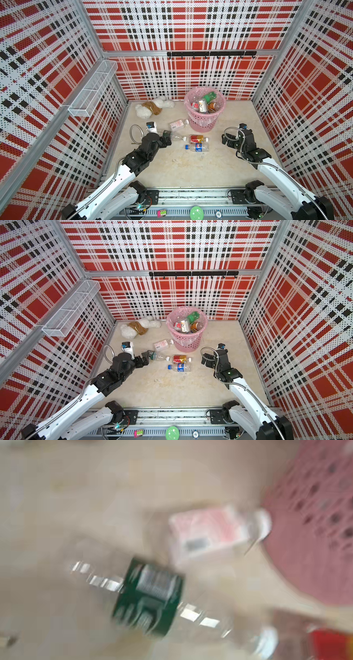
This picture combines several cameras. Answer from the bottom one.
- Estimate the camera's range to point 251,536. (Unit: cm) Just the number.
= 34.2
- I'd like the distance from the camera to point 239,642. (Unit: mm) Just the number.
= 313
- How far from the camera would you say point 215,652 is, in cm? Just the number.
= 30.1
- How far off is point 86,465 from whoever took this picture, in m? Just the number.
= 0.375
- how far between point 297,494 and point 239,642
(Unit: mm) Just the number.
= 174
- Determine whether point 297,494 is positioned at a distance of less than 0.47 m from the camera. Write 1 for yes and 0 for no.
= 1
